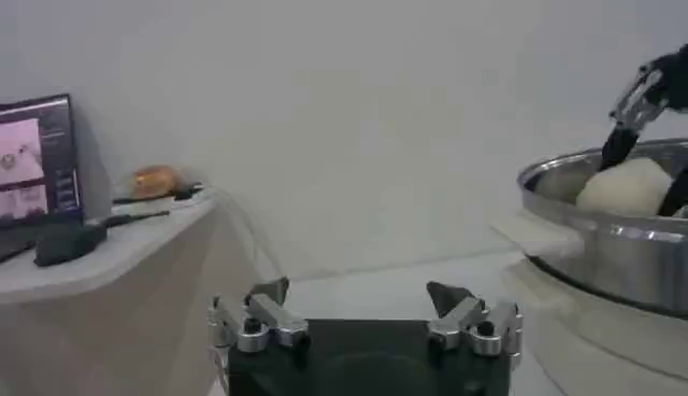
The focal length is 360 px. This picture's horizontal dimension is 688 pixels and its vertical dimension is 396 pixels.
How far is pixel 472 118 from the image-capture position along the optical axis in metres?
0.658

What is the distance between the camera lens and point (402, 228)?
2.342 feet

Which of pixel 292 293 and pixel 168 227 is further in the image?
pixel 292 293

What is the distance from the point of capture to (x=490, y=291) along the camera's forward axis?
23.11 inches

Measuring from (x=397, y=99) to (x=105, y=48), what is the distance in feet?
1.944

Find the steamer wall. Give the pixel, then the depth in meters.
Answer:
[613, 253], 0.274 meters

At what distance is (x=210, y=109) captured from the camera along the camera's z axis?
707 mm

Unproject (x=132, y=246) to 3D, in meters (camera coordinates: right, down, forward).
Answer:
(-0.297, 0.062, 0.493)

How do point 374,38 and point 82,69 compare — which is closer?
point 374,38

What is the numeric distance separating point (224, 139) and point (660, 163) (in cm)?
69.7

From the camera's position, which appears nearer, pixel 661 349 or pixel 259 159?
pixel 661 349

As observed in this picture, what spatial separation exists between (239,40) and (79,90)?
36.5cm

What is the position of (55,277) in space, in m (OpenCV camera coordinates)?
(-0.353, 0.091, 0.429)

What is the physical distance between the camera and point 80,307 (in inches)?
32.50

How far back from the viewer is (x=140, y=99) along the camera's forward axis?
0.721 meters

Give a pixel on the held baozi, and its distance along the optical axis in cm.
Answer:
(629, 186), 32.9 cm

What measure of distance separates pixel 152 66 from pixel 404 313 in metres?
0.673

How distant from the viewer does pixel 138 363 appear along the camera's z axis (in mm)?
843

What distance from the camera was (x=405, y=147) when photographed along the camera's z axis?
680 mm
